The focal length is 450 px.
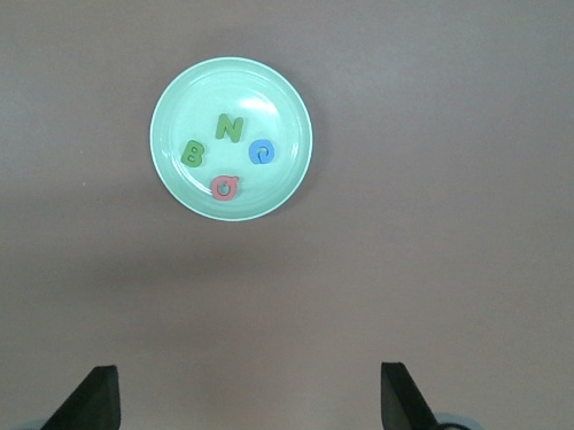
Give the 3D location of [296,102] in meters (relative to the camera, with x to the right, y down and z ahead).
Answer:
(0.011, -0.136, 0.535)

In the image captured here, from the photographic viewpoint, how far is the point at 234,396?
25.13 inches

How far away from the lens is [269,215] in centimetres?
58.3

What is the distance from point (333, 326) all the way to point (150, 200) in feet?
0.985

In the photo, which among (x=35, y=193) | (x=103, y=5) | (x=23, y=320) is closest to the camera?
(x=103, y=5)

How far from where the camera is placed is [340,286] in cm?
60.4

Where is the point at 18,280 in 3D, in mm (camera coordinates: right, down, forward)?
(-368, 90, 600)

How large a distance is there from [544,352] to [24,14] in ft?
2.677

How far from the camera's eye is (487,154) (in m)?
0.567

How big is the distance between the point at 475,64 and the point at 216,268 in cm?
42.0

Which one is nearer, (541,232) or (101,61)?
(101,61)

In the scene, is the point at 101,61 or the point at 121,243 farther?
the point at 121,243

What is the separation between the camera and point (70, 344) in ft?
2.037

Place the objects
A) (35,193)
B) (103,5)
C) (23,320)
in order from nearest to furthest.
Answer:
(103,5), (35,193), (23,320)

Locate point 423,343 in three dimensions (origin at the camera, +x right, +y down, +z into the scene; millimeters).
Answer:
(189, 179, 622)

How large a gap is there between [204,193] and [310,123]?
16.2 centimetres

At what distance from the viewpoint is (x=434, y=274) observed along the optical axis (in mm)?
601

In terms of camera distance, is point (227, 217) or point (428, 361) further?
point (428, 361)

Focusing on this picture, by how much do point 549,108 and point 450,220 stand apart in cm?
18.4

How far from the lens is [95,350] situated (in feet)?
2.043

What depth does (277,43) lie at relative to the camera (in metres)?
0.539

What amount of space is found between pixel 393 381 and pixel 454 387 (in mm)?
576

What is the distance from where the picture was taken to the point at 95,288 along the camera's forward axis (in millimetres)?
603
